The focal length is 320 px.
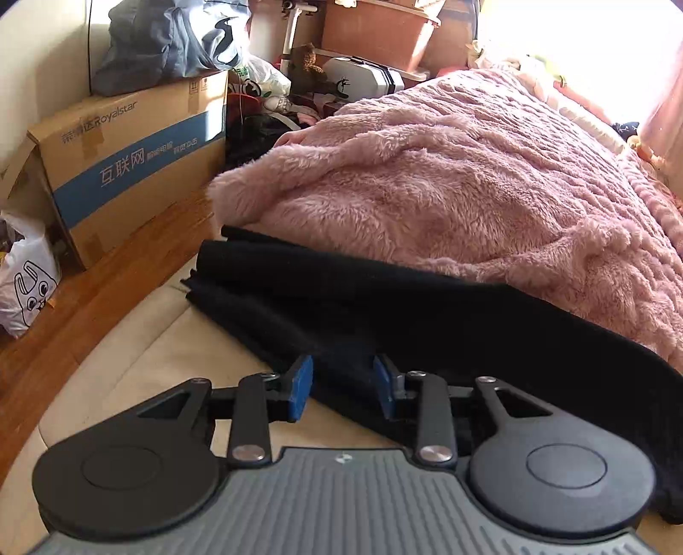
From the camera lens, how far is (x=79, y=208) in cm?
59.5

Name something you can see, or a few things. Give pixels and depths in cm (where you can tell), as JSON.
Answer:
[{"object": "pink fluffy blanket", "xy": [470, 179], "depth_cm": 29.7}, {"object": "wooden floor", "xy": [107, 290], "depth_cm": 67.1}, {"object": "cardboard box", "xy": [128, 171], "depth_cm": 69.9}, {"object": "black pants", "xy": [384, 308], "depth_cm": 23.7}, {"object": "white plastic bag", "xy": [26, 282]}]

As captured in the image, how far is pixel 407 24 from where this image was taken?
114.0 centimetres

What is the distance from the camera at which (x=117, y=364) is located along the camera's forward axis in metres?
0.185

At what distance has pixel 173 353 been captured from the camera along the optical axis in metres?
0.204

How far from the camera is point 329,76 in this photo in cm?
118.4

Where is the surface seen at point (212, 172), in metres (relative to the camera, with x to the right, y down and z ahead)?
(-0.470, -0.403, 1.038)

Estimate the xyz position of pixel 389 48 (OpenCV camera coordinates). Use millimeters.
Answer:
(243, -1193, 1279)

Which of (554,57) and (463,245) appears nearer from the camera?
(463,245)

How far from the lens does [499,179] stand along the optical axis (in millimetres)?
313

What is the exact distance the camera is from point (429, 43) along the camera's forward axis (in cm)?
144.2

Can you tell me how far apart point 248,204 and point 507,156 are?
0.431 meters

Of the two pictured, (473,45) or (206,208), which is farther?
(473,45)

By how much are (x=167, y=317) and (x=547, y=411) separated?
0.805 ft

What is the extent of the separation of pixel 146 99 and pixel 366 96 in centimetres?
85.9

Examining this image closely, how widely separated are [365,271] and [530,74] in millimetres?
2035

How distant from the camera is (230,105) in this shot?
963 millimetres

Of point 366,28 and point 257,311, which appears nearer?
point 257,311
